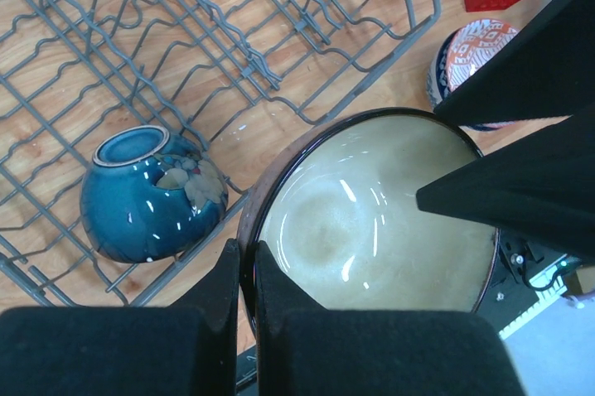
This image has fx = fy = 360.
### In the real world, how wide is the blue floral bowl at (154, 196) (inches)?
4.2 inches

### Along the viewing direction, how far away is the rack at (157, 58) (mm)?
368 millimeters

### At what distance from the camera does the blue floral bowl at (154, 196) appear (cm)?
24.9 centimeters

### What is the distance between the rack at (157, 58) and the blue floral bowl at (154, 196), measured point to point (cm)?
18.9 centimeters

